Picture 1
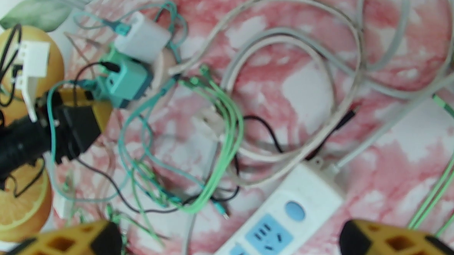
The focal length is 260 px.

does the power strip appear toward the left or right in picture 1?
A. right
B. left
A
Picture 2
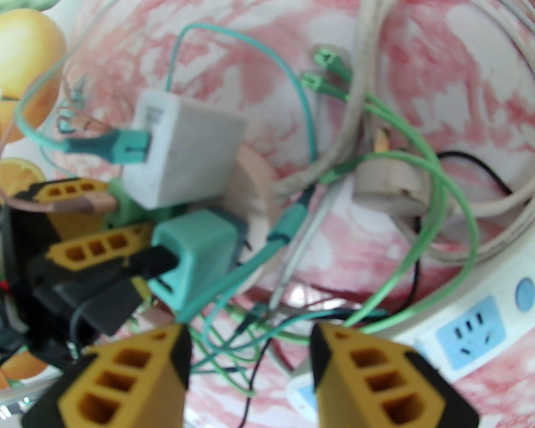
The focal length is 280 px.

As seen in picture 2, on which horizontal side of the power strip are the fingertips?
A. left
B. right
A
